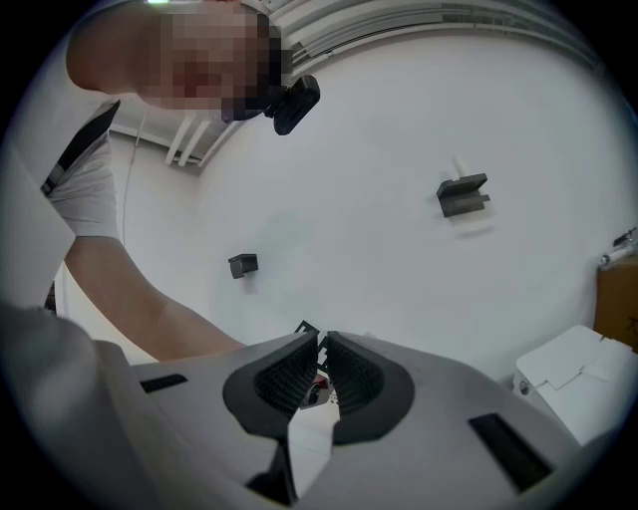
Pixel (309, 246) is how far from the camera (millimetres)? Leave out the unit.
763
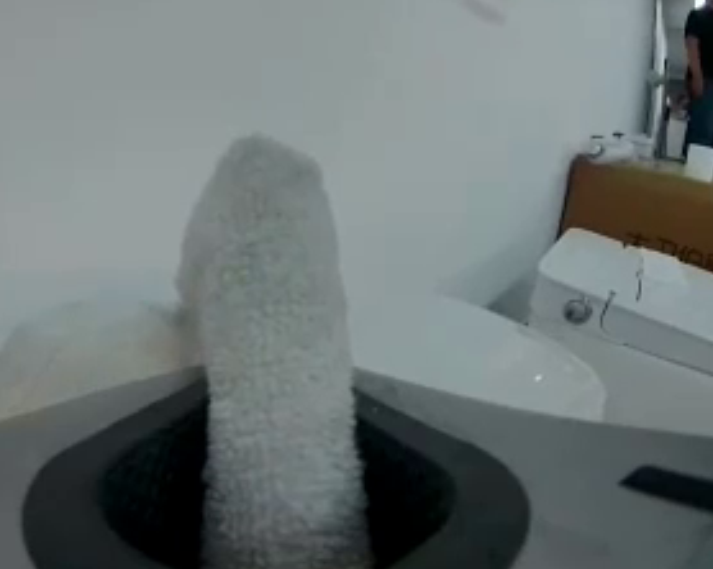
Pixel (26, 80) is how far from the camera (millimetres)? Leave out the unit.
201
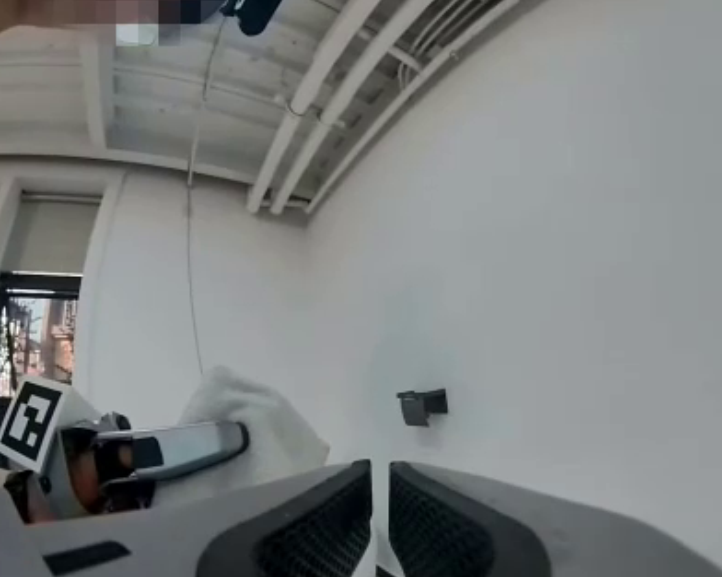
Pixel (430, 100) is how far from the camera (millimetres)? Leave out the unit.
1377
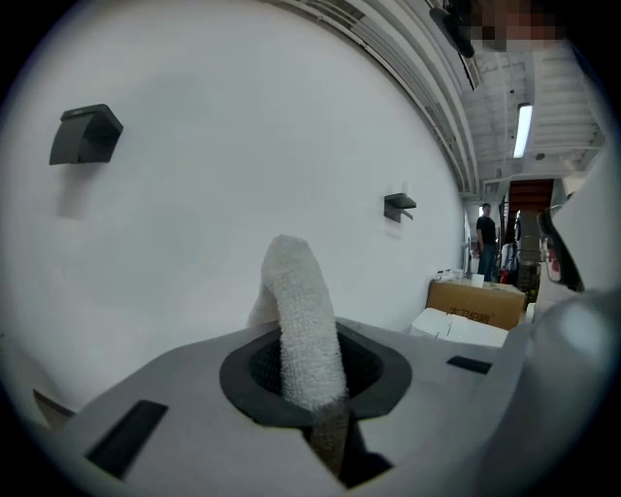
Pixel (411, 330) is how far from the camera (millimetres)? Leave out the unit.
611
